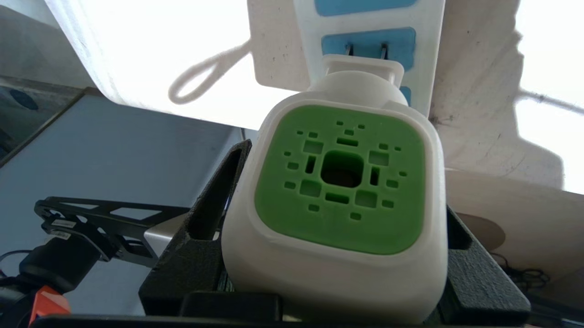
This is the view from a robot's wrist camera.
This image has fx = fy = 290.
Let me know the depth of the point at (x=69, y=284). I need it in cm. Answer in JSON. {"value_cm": 45.0}
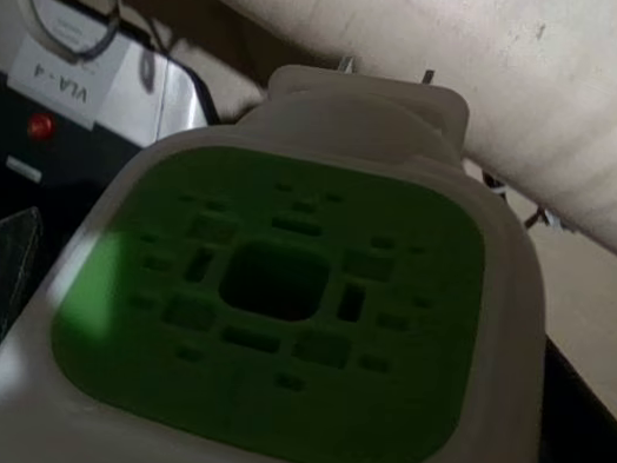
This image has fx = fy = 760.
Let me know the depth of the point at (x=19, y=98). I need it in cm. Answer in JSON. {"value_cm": 69.7}
